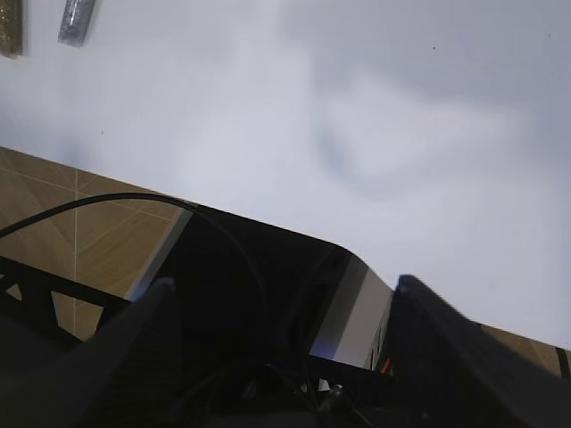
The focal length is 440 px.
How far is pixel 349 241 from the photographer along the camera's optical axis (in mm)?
289

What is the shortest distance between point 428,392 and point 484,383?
0.03 metres

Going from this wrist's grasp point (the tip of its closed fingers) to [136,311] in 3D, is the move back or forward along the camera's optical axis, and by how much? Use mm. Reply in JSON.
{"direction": "back", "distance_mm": 24}

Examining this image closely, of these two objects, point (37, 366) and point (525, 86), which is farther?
point (37, 366)

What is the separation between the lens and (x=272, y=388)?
1.243 feet

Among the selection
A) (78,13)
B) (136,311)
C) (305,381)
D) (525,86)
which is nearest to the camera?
(136,311)

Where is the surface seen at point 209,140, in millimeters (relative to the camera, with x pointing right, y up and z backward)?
(-53, 39, -299)

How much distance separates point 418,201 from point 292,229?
0.279ft

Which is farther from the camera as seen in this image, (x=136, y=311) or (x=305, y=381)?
(x=305, y=381)

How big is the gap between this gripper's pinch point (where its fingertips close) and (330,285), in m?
0.55

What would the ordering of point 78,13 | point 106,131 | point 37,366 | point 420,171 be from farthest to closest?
point 37,366, point 106,131, point 78,13, point 420,171

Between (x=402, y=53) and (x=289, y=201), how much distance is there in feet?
0.38

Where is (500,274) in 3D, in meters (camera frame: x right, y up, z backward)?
(0.129, -0.046, -0.266)

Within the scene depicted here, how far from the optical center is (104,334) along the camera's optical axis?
0.09m

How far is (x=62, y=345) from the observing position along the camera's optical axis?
0.46m

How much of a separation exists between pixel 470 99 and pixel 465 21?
0.04 m

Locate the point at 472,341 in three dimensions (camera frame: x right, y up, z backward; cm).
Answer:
(3.5, -2.8, -8.4)

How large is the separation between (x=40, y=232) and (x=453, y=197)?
5.019 feet

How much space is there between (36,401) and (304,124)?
22.9 centimetres

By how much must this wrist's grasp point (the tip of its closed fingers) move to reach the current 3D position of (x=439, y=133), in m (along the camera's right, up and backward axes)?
(0.089, 0.063, -0.133)

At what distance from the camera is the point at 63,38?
0.982 ft

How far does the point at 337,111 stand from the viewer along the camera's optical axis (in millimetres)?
268

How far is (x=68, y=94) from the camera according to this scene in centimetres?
32.3

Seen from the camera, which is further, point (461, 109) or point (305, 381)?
point (305, 381)

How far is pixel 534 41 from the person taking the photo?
22.8cm

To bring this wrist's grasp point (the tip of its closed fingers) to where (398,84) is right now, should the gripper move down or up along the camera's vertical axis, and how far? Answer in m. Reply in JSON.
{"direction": "up", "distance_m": 0.091}

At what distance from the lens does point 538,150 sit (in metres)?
0.24
